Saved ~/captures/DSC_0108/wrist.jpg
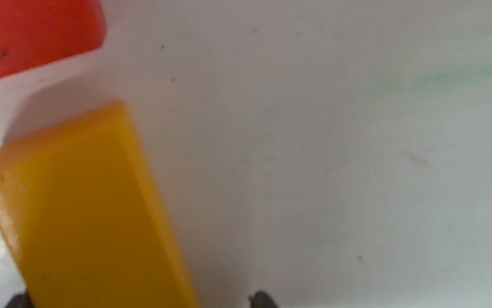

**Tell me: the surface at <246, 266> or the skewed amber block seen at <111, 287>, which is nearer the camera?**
skewed amber block seen at <111, 287>

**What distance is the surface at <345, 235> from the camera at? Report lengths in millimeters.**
109

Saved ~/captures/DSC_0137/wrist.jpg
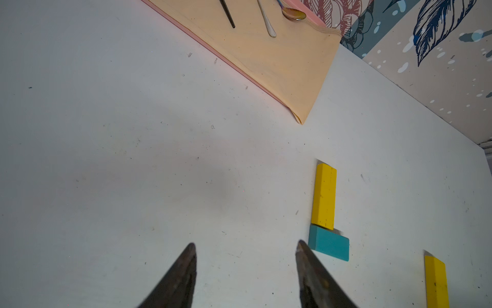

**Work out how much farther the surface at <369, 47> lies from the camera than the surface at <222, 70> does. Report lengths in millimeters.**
197

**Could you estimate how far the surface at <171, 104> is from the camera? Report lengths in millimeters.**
232

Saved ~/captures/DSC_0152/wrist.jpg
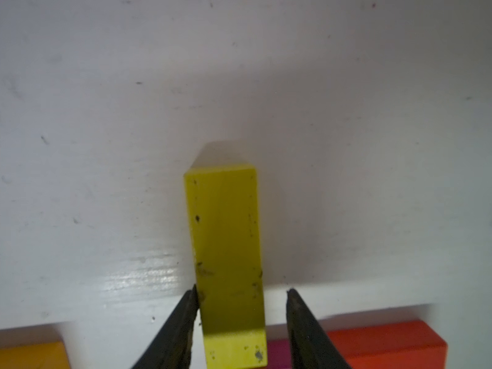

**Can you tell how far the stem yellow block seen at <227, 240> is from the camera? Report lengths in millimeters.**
84

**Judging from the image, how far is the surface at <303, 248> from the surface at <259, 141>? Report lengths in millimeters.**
54

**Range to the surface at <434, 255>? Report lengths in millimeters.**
112

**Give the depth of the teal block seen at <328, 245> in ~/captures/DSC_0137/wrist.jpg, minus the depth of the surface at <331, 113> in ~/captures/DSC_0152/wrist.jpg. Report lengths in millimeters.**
147

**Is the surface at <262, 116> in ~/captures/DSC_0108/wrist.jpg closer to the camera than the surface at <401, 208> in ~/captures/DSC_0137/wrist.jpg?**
Yes

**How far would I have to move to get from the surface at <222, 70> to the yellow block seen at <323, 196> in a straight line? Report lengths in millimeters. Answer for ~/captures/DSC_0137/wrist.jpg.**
242

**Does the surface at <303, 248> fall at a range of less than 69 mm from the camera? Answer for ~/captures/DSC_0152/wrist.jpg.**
No

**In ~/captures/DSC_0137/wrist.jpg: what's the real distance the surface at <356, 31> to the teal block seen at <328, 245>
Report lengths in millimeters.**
506

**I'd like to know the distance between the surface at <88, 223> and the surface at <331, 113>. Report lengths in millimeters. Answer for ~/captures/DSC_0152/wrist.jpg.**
114

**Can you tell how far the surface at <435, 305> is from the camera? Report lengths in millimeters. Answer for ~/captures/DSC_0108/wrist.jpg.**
123

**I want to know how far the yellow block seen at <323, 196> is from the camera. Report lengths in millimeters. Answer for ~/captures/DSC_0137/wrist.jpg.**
262

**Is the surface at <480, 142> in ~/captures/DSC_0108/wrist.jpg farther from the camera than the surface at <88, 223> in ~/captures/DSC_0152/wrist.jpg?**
Yes

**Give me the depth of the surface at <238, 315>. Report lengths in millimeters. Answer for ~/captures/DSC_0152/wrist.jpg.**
90

